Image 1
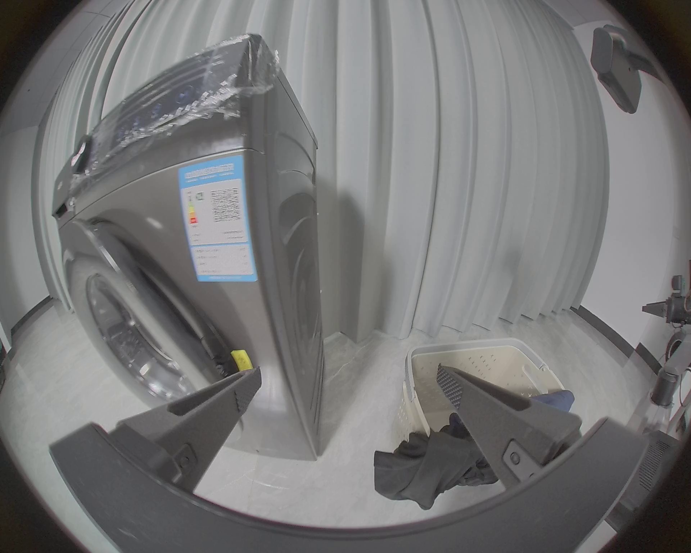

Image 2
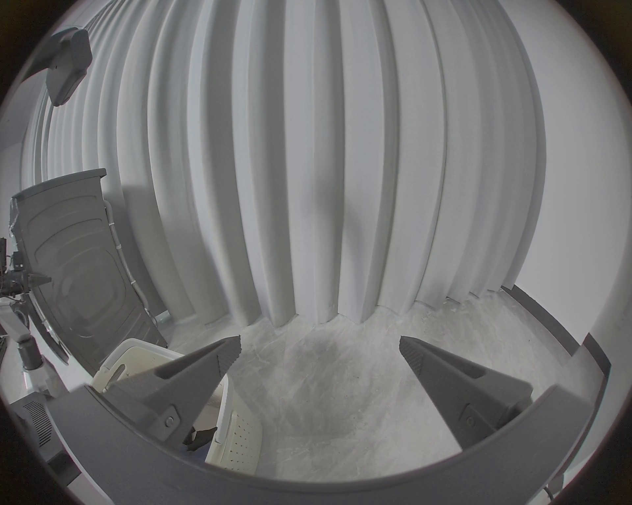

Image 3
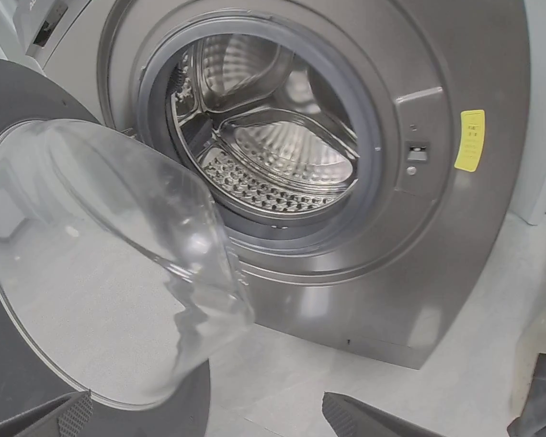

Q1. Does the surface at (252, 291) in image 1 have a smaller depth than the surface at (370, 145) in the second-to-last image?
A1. Yes

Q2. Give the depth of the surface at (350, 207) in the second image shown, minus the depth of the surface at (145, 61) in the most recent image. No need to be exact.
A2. 36 cm

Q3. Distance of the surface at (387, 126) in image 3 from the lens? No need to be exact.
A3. 23 cm

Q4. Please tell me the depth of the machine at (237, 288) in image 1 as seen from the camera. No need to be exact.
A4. 17 cm

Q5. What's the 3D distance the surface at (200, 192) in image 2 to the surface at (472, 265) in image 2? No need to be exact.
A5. 130 cm

